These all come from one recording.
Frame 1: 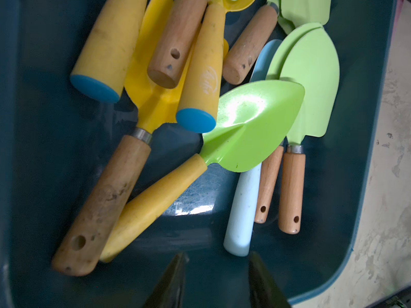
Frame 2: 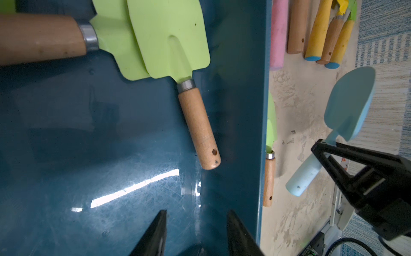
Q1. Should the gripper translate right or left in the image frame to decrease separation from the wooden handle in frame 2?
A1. Left.

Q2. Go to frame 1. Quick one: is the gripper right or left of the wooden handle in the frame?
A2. Right.

